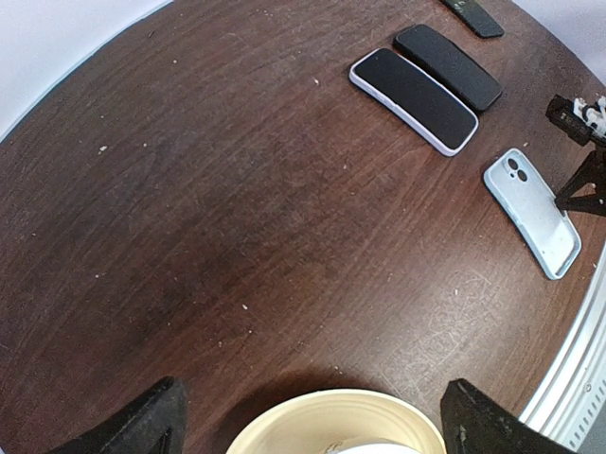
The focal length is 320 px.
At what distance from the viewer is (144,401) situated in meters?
0.072

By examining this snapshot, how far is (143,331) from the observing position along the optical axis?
25.2cm

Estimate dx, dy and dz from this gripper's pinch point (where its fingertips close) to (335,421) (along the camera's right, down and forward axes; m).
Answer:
(0.019, 0.098, 0.136)

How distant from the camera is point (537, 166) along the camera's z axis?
32.6 centimetres

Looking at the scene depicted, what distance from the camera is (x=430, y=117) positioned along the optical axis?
31.5 centimetres

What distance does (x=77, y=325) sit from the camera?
24.7 cm

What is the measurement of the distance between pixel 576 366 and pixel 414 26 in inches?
18.89

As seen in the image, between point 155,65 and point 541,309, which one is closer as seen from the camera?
point 541,309

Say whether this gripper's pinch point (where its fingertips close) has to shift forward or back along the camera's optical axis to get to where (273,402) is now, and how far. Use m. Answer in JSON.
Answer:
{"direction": "forward", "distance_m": 0.152}

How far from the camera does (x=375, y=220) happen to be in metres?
0.293

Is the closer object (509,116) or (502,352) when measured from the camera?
(502,352)

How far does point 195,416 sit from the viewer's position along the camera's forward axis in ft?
0.777

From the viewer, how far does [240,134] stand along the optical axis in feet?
1.006

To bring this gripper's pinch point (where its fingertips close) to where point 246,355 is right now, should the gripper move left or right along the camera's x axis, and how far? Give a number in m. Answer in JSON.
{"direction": "left", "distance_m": 0.056}

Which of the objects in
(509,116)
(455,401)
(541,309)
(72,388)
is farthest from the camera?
(509,116)

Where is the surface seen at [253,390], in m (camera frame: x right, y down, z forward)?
(-0.049, 0.131, 0.247)

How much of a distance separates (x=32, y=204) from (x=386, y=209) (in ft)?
1.302

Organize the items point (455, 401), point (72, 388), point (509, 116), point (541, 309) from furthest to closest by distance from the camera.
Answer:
point (509, 116) → point (541, 309) → point (72, 388) → point (455, 401)

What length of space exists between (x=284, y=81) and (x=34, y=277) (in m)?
0.354

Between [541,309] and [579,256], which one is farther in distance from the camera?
[579,256]

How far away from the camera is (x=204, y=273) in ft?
0.886

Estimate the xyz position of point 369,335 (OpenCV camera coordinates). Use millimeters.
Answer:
(51, 86, 266)

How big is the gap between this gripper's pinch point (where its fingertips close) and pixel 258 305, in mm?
180

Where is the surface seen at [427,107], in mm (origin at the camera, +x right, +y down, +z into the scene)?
(129, -143, 318)

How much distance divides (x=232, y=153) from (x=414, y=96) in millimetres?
207

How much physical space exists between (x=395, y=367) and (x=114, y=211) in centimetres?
30.7

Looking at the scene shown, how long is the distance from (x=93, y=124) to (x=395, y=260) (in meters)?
0.370
